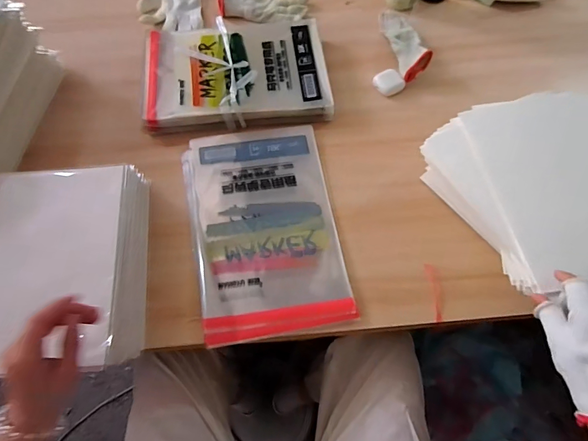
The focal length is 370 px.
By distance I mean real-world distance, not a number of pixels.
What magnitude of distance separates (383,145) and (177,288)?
1.372ft

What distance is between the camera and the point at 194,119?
63.2 cm

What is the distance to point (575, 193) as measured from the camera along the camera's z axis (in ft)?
1.741

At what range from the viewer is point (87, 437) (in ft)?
3.681

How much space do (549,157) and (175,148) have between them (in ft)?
1.868

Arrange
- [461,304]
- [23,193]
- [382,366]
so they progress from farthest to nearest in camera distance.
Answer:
[382,366] → [461,304] → [23,193]

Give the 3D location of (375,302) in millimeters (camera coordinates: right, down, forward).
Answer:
(116, 118, 549)

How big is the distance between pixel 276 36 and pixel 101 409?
1.212 metres

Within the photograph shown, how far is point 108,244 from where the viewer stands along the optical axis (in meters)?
0.464

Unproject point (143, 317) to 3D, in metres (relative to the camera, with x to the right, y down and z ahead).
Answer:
(-0.213, 0.137, 0.511)

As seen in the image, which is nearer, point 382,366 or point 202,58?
point 382,366

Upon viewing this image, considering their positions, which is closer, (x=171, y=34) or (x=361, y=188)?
(x=361, y=188)

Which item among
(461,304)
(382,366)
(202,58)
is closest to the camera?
(461,304)

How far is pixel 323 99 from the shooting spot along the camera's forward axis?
65.5 centimetres

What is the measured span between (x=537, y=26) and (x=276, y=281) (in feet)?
2.563

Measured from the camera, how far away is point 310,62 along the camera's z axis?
685 mm

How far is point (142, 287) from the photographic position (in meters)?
0.522

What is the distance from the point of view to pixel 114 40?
103.8cm

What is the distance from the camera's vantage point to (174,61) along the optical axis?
66.8 centimetres

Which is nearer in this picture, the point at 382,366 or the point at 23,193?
the point at 23,193

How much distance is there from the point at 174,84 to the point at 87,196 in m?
0.278

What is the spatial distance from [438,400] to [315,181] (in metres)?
0.582

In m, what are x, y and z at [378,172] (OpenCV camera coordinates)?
(0.139, -0.080, 0.639)
